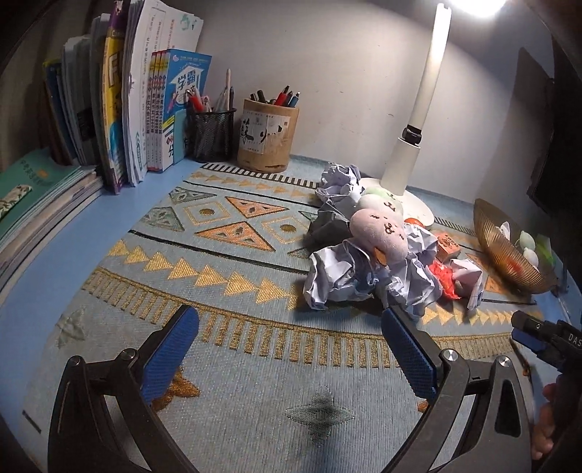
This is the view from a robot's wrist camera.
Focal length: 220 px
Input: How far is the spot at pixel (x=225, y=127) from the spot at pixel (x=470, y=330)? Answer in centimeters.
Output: 48.3
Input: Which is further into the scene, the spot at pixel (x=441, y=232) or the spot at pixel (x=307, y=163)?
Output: spot at pixel (x=307, y=163)
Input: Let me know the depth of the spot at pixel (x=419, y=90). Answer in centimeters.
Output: 26.5
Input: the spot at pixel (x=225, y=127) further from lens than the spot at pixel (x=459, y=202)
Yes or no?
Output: No.
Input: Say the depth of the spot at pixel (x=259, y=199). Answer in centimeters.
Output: 30.4
